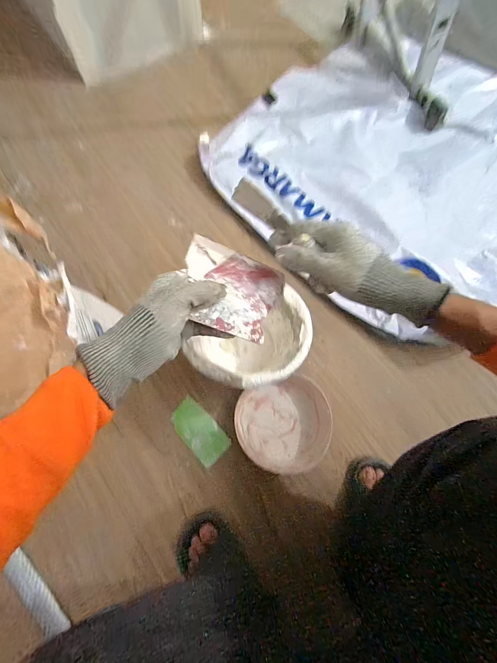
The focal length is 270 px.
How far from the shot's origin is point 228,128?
36.05 inches

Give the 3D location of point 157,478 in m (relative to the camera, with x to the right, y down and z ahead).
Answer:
(-0.211, 0.339, 0.633)

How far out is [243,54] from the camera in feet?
3.517

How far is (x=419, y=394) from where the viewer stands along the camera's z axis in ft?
2.255

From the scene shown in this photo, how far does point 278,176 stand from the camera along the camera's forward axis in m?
0.901

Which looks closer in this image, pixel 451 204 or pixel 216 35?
pixel 451 204

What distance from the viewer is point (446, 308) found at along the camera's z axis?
0.888 feet

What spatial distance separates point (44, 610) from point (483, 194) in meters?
1.543

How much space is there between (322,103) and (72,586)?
5.033 feet

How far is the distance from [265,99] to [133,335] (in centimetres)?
111.0

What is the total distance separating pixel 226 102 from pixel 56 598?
1509mm

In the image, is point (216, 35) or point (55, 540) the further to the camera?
point (216, 35)

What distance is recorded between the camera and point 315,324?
28.03 inches

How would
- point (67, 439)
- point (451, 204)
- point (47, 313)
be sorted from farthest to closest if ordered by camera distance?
point (451, 204) > point (47, 313) > point (67, 439)

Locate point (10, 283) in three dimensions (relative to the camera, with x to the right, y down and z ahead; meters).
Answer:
(-0.325, -0.066, 0.374)

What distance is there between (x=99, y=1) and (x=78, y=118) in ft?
1.096

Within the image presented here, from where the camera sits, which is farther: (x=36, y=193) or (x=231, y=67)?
(x=231, y=67)

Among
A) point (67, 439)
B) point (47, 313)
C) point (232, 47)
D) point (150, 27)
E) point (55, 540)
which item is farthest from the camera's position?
point (232, 47)

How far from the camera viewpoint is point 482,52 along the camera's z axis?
1.204 meters

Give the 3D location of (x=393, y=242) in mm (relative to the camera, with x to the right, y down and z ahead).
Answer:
(407, -251, 772)

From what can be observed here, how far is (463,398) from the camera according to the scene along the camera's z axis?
65.9cm

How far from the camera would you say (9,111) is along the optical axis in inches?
39.21

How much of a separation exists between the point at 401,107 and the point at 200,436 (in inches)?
49.66
